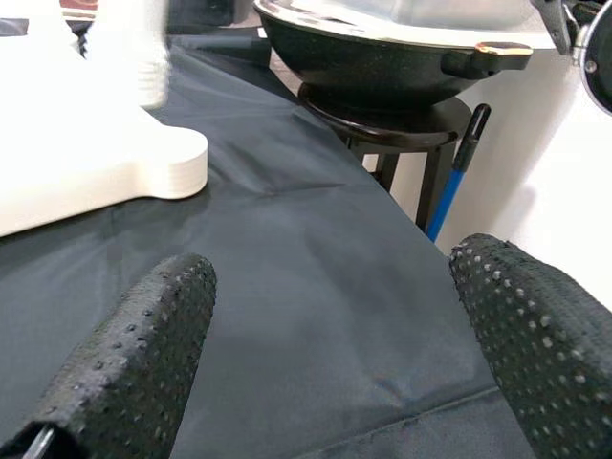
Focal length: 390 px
pixel (195, 341) depth from viewpoint (inches): 3.3
pixel (229, 216) depth value (inches): 12.2
which farther pixel (453, 252) or pixel (416, 393): pixel (416, 393)
farther from camera (pixel (218, 99) vs pixel (21, 254)): pixel (218, 99)
pixel (453, 252) ↔ pixel (218, 99) distance (inches): 17.6
pixel (389, 359) range from camera (inches): 8.9
